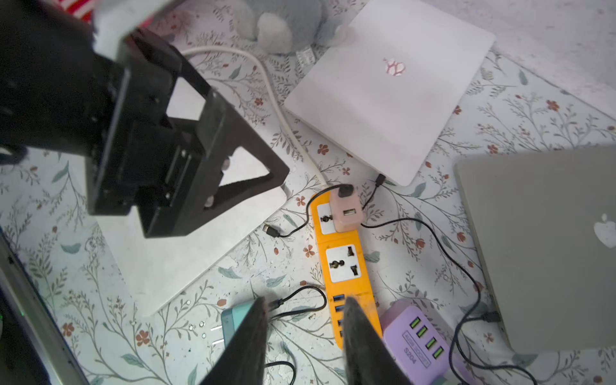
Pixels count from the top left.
Laterally, the white laptop seen at (x=379, y=94) lies away from the gripper tips by 11.0 centimeters to the right.
Measured against the claw, the purple power strip seen at (x=418, y=348) lies right.
From the end effector fingertips to the orange power strip seen at (x=343, y=262) it is 15.4 centimeters.
